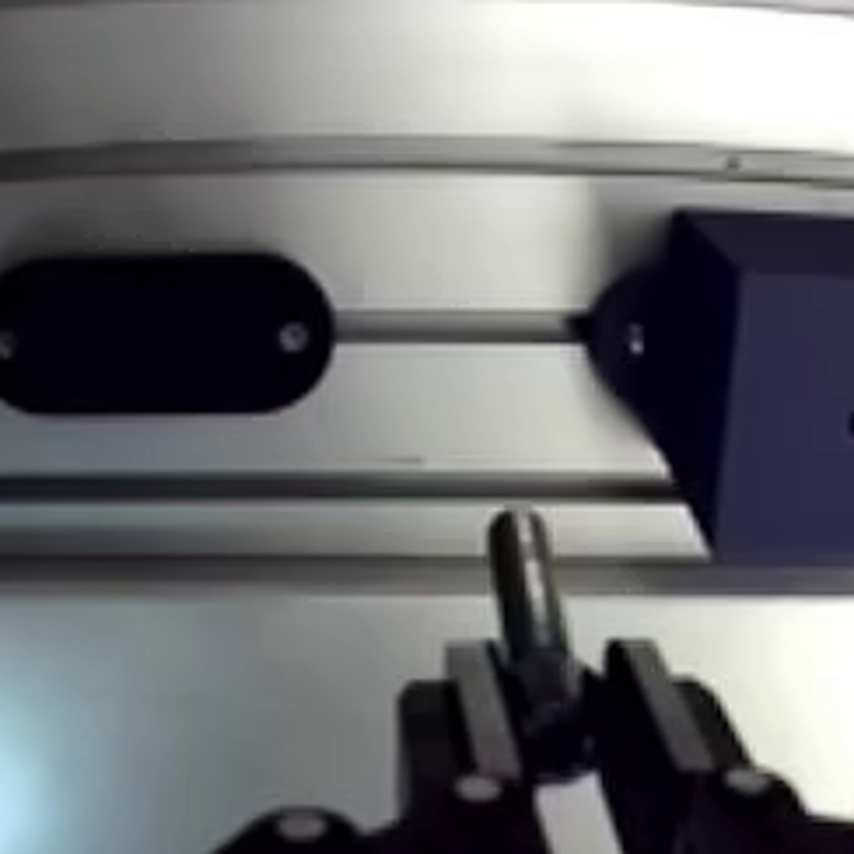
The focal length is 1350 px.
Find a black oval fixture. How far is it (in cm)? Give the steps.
Position in the image: (113, 337)
Endpoints: (150, 258), (153, 416)
Size in the image = √((153 - 150)² + (416 - 258)²) = 158 px
Real size ≈ 4.4 cm
Distance = focal length · real size / size in the image = 1350 · 4.4 / 158 = 37.6 cm
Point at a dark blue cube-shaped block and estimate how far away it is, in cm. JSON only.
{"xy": [810, 330], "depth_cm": 30.0}
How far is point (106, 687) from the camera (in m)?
0.425
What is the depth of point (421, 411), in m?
0.389
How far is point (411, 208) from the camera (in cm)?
36.2
